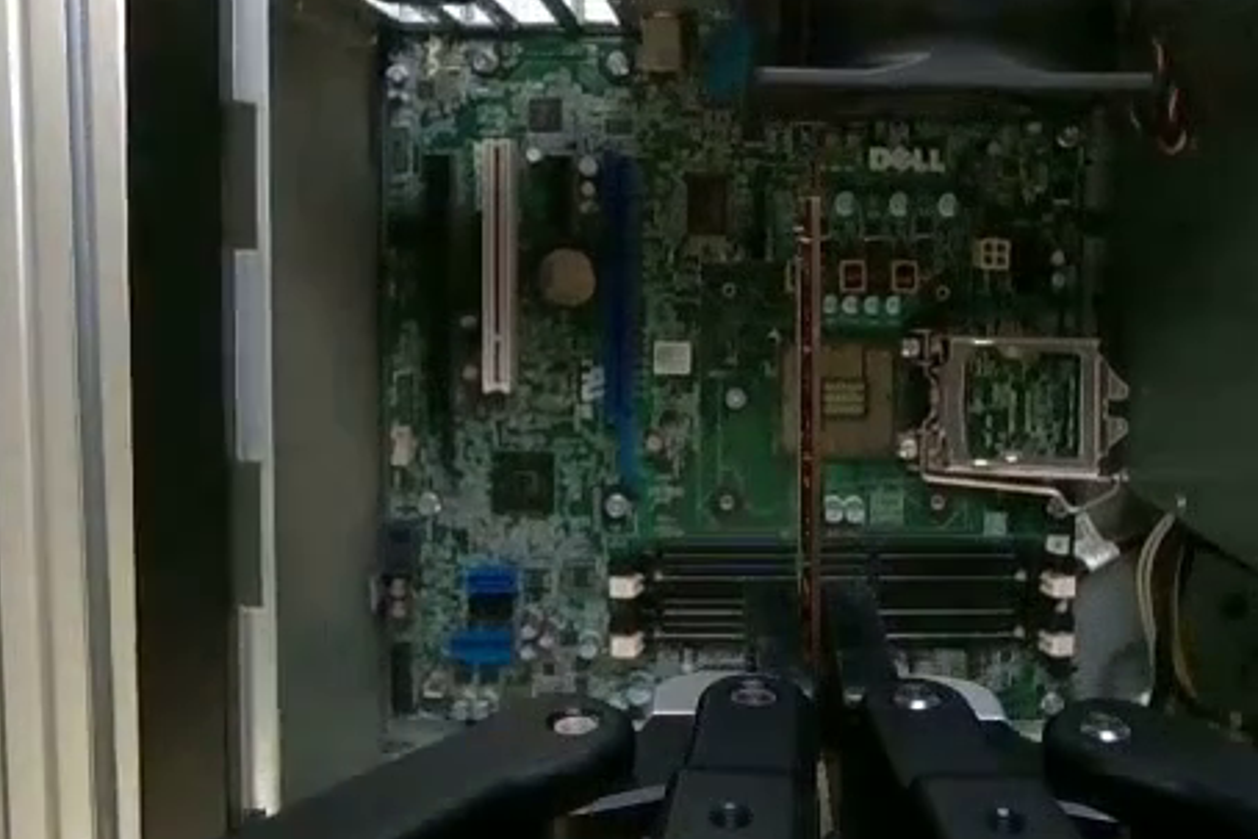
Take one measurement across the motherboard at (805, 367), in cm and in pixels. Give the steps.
True size ≈ 24.5 cm
Edge pixels: (384, 383), (1098, 357)
Size in pixels = √((1098 - 384)² + (383 - 357)²) = 714 px
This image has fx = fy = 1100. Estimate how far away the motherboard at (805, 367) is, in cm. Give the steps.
Depth = focal length · true size / size in pixels = 1100 · 24.5 / 714 = 37.7 cm
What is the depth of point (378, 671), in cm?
38.1
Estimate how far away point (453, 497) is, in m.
0.386
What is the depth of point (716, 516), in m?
0.388
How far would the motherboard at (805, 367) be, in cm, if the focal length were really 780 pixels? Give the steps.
Depth = focal length · true size / size in pixels = 780 · 24.5 / 714 = 26.8 cm
